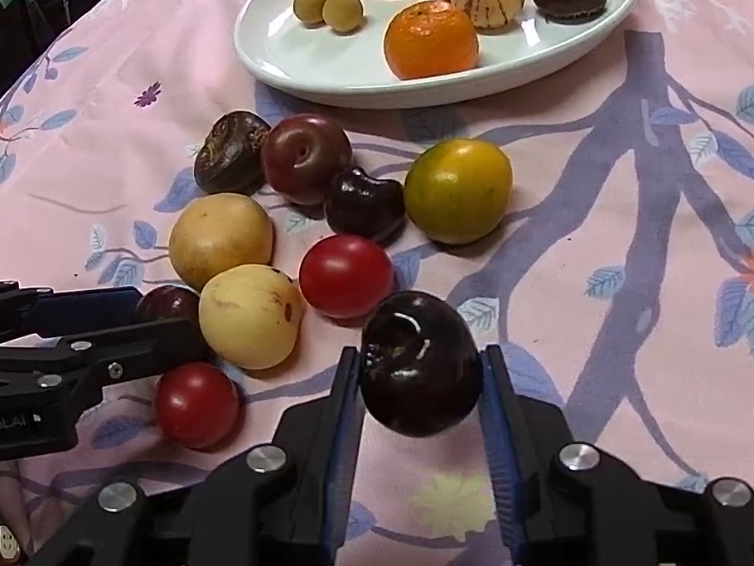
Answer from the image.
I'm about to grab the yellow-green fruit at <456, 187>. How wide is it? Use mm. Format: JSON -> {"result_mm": 38}
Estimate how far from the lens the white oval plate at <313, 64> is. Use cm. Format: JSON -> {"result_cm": 29.0}
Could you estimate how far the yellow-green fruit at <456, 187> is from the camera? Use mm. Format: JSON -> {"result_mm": 177}
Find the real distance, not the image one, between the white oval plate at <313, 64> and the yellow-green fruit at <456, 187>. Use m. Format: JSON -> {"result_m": 0.162}
